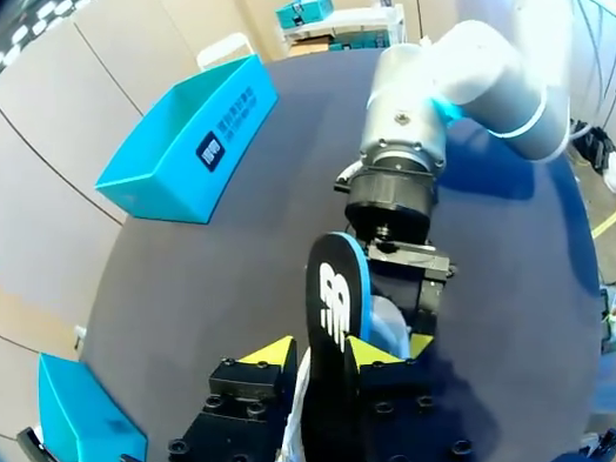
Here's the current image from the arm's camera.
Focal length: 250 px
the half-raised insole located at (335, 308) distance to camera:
13 centimetres
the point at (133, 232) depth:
48 centimetres
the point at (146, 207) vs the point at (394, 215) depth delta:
25 centimetres
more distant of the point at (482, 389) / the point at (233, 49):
The point at (233, 49)
